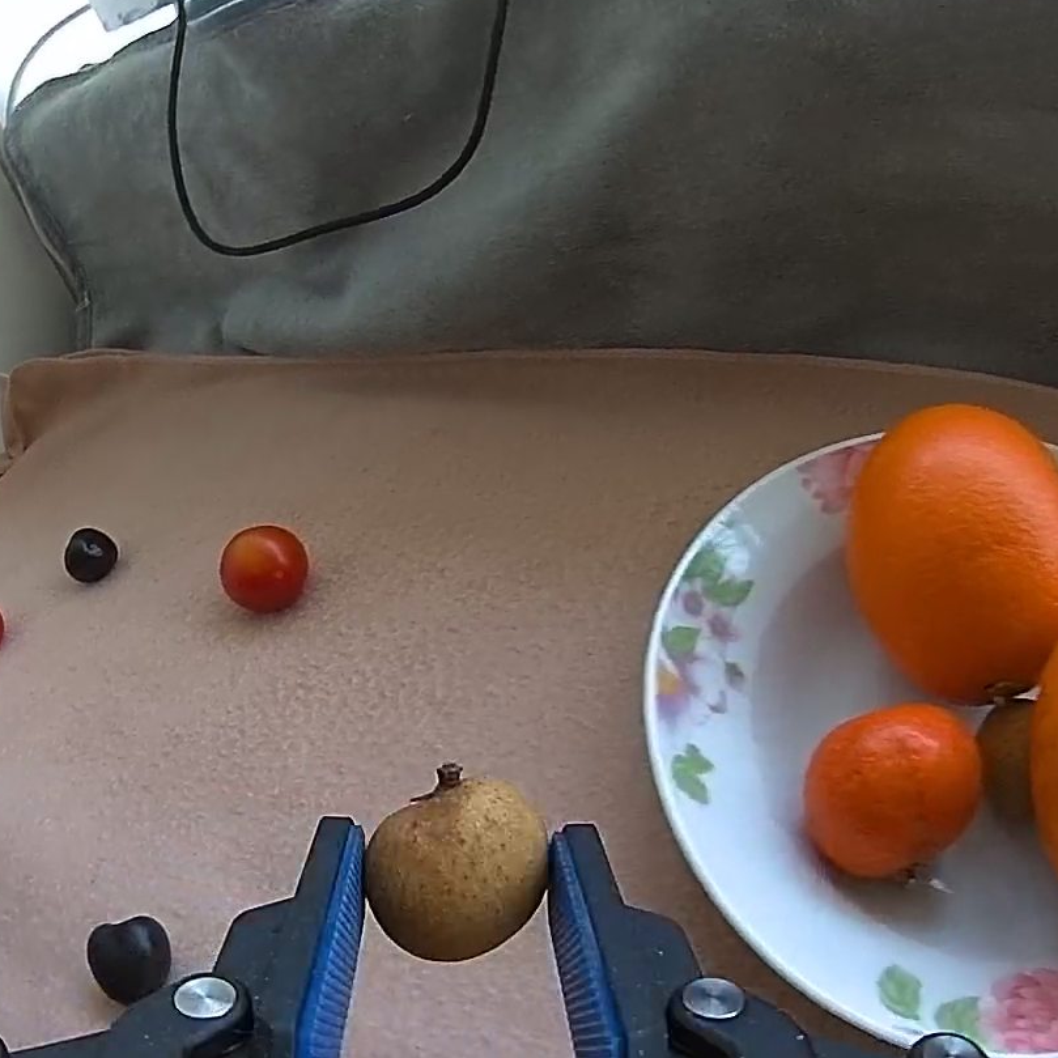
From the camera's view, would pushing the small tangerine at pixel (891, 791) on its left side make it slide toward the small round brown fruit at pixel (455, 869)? No
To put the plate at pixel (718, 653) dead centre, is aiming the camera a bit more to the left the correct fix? No
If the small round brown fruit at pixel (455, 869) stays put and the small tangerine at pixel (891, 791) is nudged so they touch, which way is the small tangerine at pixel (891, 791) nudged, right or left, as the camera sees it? Left
